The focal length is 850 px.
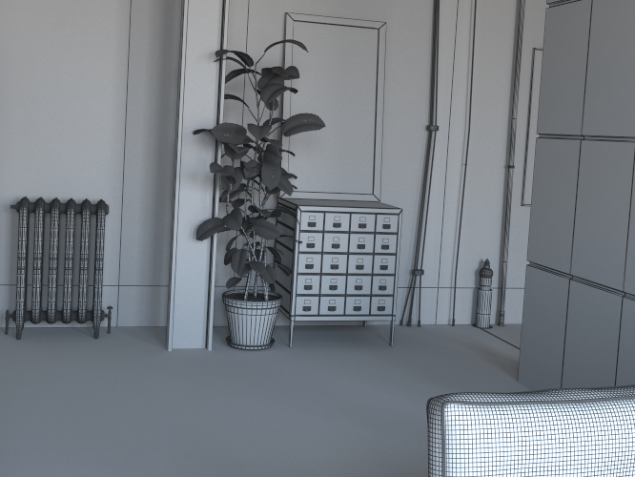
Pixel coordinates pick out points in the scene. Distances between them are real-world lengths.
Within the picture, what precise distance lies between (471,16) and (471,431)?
533 centimetres

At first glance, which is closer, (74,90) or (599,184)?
(599,184)

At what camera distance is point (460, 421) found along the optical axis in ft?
6.87

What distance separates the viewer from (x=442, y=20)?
22.2 ft

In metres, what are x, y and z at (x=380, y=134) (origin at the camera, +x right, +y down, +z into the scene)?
(0.50, -0.82, 6.63)

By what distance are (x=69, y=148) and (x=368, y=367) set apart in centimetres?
266

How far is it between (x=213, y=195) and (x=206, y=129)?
0.48 m

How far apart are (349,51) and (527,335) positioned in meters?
2.59

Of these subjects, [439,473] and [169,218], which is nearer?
[439,473]

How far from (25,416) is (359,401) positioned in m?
1.84

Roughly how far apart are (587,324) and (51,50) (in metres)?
4.08

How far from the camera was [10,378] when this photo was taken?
16.5ft

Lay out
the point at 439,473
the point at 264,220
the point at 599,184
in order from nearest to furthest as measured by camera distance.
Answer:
1. the point at 439,473
2. the point at 599,184
3. the point at 264,220

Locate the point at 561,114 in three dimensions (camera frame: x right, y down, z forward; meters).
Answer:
(1.48, -0.76, 5.09)

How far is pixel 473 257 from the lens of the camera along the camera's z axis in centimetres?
712

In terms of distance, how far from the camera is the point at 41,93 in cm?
603

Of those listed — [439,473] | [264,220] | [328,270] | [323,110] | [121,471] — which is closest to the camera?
[439,473]

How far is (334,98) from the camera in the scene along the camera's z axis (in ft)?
21.4

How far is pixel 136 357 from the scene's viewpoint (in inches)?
222

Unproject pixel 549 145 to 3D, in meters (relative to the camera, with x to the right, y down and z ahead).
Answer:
(1.44, -0.58, 5.21)

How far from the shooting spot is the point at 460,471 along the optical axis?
2088 millimetres

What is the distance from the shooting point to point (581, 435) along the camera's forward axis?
2.15 m

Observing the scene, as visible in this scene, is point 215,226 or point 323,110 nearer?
point 215,226
